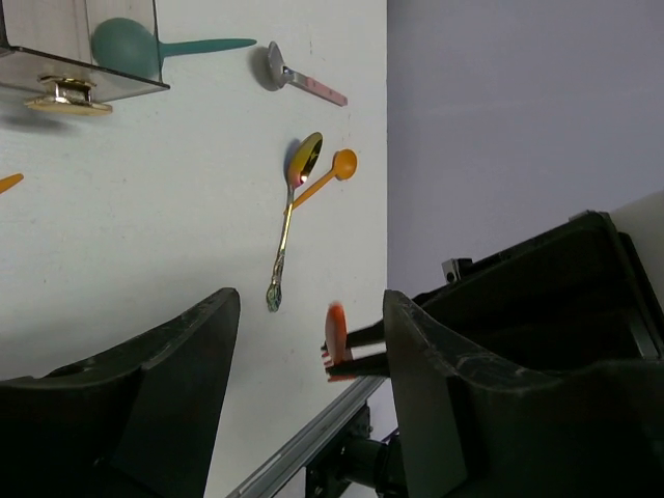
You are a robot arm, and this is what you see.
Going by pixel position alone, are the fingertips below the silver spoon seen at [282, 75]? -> Yes.
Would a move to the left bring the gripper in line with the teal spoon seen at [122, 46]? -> Yes.
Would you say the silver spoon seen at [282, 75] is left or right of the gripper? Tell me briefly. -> Confirmed: left.
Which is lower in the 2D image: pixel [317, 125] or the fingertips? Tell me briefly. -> The fingertips are lower in the 2D image.
